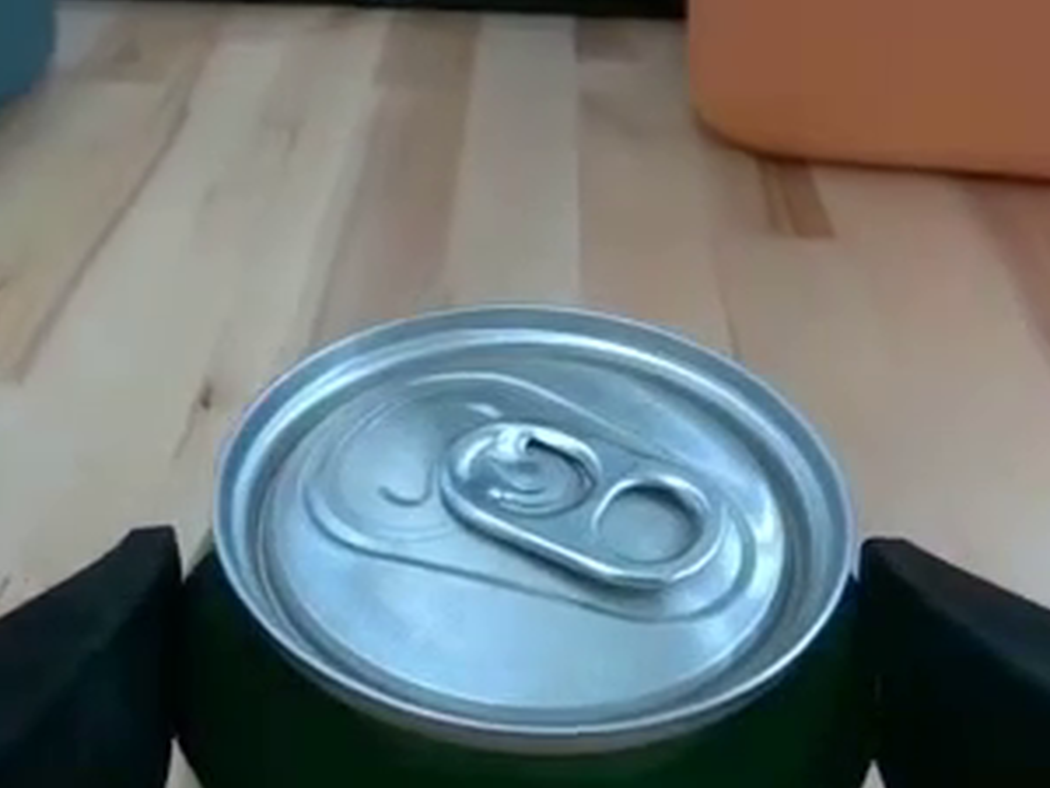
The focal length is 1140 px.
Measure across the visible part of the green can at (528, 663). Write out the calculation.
Real size ≈ 5.7 cm
Edge pixels: (180, 663), (859, 663)
Size in the image = 859 - 180 = 679 px
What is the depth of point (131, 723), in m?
0.09
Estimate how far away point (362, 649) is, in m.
0.09
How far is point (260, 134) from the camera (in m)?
0.37
